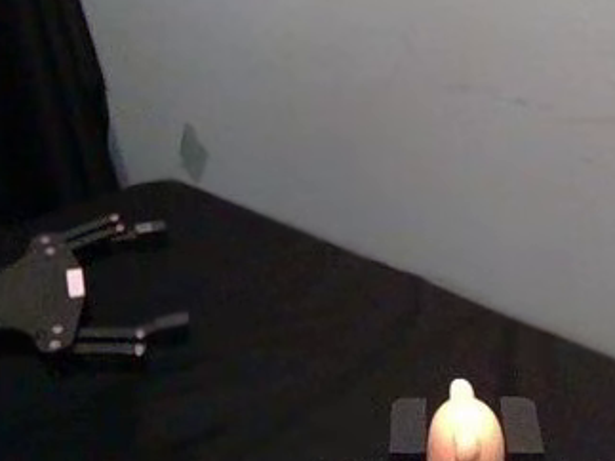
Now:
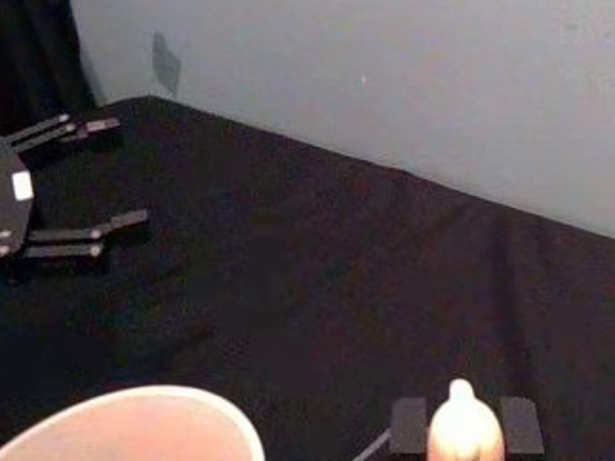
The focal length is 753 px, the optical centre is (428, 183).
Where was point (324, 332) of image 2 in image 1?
[339, 434]
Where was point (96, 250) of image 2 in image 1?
[139, 349]
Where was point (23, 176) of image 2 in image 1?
[76, 273]
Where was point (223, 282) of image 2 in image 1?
[243, 377]
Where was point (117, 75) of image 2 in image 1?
[143, 158]
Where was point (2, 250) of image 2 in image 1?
[54, 344]
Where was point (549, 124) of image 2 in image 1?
[560, 246]
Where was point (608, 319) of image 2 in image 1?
[610, 439]
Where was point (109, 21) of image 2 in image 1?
[142, 107]
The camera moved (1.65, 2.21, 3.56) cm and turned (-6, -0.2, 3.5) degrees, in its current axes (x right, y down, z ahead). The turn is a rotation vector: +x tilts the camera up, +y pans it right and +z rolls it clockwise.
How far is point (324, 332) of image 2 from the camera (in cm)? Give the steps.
In image 1: (339, 434)
Lens distortion: small
Corrected for the turn = (339, 434) rotated by (6, 0.2, -3.5) degrees = (357, 354)
Parallax in x = 357 − 324 = 33 px
Pixels from centre = 357 − 428 = -71 px
Depth = (focal length × move right − pixels from centre × move ahead) ÷ parallax = (753 × 1.65 − (-71) × 3.56) ÷ 33 = (1242.45 − (-252.76)) ÷ 33 = 1495.21 ÷ 33 = 45.3 cm
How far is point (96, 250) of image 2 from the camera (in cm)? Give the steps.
In image 1: (139, 349)
Lens distortion: small
Corrected for the turn = (139, 349) rotated by (6, 0.2, -3.5) degrees = (155, 285)
Parallax in x = 155 − 96 = 59 px
Pixels from centre = 155 − 428 = -273 px
Depth = (focal length × move right − pixels from centre × move ahead) ÷ parallax = (753 × 1.65 − (-273) × 3.56) ÷ 59 = (1242.45 − (-971.88)) ÷ 59 = 2214.33 ÷ 59 = 37.5 cm
